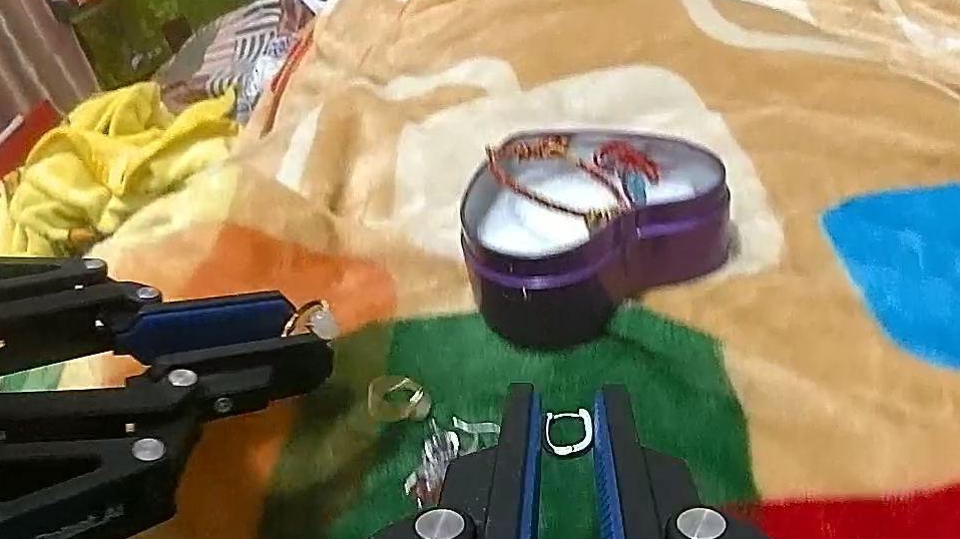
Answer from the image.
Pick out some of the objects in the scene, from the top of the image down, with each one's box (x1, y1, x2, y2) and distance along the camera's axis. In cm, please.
- purple heart-shaped tin: [460, 129, 734, 349]; 19.2 cm
- beaded bracelet: [486, 133, 660, 231]; 25.6 cm

